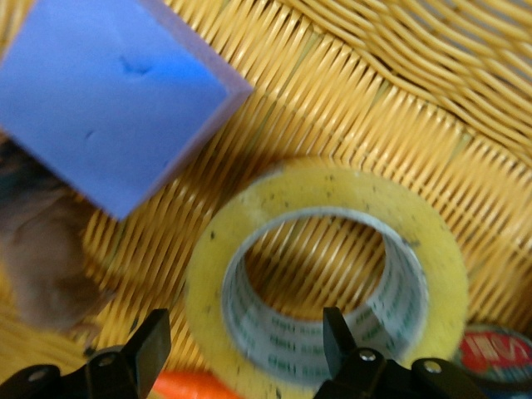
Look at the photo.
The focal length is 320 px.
Sweeping across the picture rightward, which of the tape @ column 209, row 275 or the red round lid @ column 499, row 358 gets touched last?
The red round lid.
Suppose the red round lid @ column 499, row 358 gets bumped leftward in the photo. Does that move it toward the centre?
Yes.
Discarding the one that sits higher in the picture, which of the tape @ column 209, row 275 or the red round lid @ column 499, row 358 is kept?
The red round lid.
